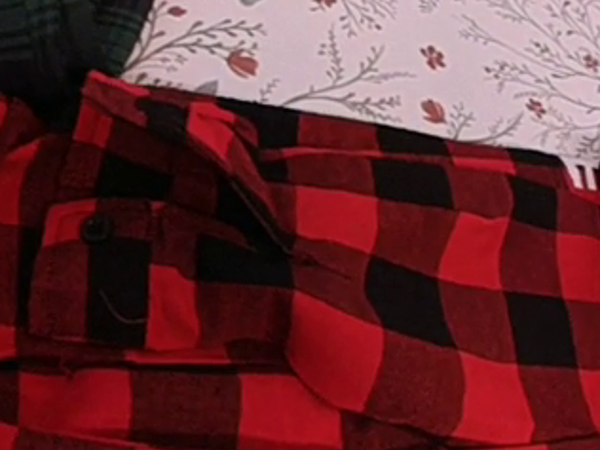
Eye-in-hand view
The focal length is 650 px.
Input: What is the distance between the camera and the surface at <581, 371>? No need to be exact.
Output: The depth is 28 cm.
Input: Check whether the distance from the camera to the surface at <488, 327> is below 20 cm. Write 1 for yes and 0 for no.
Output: 0
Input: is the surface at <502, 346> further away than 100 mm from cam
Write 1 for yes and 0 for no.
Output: 1
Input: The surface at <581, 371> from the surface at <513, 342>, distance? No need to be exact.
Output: ~4 cm
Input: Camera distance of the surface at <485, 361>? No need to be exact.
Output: 26 cm from the camera.
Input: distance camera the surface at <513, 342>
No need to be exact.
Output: 27 cm, roughly.
